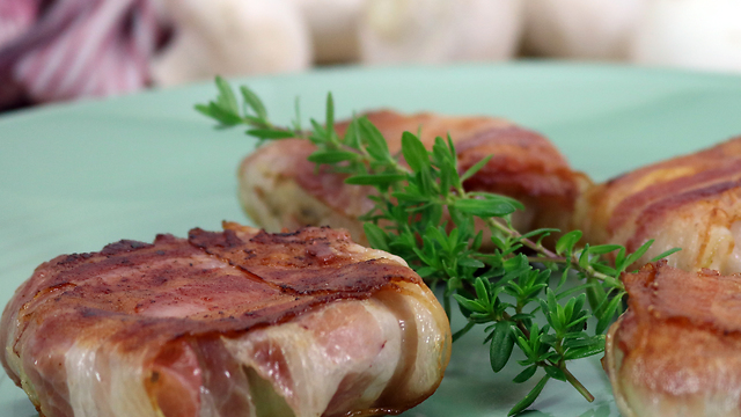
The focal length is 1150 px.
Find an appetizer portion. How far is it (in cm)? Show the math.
Pixel: (471, 138)
Edges: (242, 183), (579, 173)
Span in the image = √((579 - 242)² + (183 - 173)²) = 337 px
Real span ≈ 6.9 cm
Distance from the camera = focal length · real span / span in the image = 1150 · 6.9 / 337 = 23.5 cm
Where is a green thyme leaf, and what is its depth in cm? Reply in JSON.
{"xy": [500, 345], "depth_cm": 17.4}
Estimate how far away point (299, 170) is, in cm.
23.9
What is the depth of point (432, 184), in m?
0.19
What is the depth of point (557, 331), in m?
0.17
